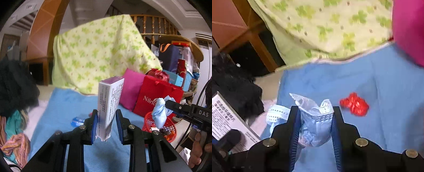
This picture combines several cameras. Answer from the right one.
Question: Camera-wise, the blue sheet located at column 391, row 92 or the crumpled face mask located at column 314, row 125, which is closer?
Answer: The crumpled face mask

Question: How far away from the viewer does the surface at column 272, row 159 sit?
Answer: 74 millimetres

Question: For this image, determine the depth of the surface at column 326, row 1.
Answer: 1035 millimetres

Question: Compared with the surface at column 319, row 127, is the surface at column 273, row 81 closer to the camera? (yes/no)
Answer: No

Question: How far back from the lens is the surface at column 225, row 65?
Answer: 1122 millimetres

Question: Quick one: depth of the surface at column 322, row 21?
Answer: 1076 millimetres

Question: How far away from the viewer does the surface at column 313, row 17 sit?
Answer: 1084 millimetres

